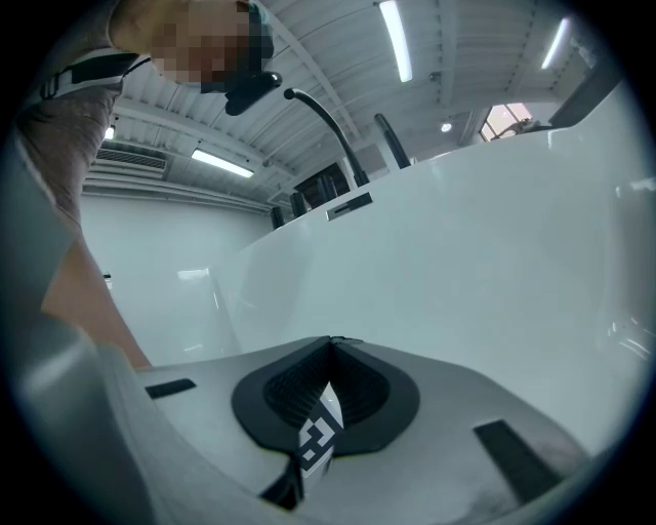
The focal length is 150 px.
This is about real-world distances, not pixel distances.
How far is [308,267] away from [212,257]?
10.944 ft

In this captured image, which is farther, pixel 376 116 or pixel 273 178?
pixel 273 178

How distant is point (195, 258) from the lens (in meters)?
2.432

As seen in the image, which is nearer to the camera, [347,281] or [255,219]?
[347,281]

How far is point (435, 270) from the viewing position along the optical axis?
253mm

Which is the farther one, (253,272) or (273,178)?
(273,178)

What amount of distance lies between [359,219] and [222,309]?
0.708 meters

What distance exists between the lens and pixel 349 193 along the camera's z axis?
321 mm

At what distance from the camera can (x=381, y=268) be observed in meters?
0.299

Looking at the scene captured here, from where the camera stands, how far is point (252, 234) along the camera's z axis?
3.737m

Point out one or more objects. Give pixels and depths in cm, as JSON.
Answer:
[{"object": "dark spout", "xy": [326, 120], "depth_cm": 34.2}]

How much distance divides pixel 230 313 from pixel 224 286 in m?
0.120

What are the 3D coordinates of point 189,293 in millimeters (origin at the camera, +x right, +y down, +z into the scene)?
(-600, 153, 518)

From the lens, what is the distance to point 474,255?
0.713 ft

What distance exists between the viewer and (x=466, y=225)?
21.9 centimetres

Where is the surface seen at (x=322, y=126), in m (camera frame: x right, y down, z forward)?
(-0.128, -2.263, 2.199)

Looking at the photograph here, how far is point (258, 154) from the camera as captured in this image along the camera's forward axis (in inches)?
91.33

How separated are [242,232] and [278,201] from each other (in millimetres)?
1246
